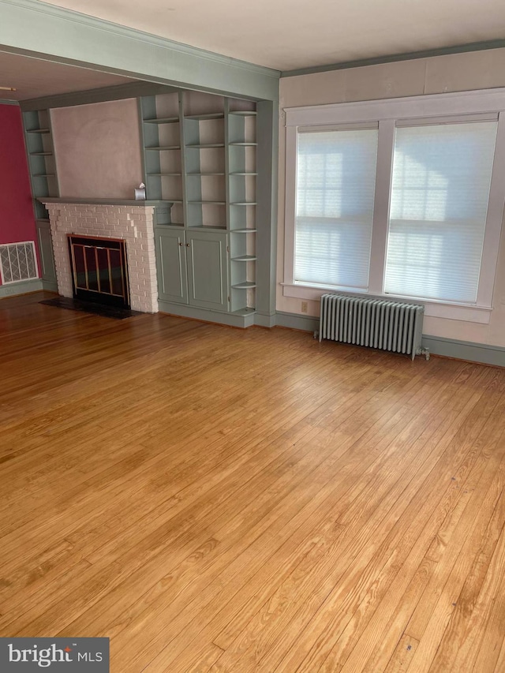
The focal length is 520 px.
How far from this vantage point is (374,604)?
2.23 meters

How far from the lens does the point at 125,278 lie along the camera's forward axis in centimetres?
710

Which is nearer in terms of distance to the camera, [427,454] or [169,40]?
[427,454]

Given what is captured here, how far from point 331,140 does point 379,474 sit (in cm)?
359

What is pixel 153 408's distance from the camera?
4.13 m

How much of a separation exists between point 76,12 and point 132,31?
0.49 m

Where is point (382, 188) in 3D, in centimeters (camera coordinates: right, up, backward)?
(128, 146, -516)

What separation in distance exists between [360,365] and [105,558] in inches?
126

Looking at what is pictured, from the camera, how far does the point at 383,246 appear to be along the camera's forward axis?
5297 millimetres

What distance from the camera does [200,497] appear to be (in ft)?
9.75

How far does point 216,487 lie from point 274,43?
143 inches

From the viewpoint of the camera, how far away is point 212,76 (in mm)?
4723

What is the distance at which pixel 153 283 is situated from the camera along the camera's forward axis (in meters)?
6.89

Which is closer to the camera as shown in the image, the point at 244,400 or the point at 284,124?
the point at 244,400

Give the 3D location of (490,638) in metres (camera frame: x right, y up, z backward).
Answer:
(0.94, -1.19, -2.06)

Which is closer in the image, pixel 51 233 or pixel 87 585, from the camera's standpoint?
pixel 87 585

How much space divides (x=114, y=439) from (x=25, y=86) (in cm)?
510

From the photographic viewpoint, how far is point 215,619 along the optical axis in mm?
2148

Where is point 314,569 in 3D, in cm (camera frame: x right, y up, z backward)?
(29, -108, -243)

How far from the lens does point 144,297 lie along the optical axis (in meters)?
6.98

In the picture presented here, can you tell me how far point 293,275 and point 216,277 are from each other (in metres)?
0.95

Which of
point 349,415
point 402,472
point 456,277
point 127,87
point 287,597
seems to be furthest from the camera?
point 127,87

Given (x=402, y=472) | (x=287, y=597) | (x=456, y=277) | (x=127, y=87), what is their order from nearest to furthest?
(x=287, y=597), (x=402, y=472), (x=456, y=277), (x=127, y=87)
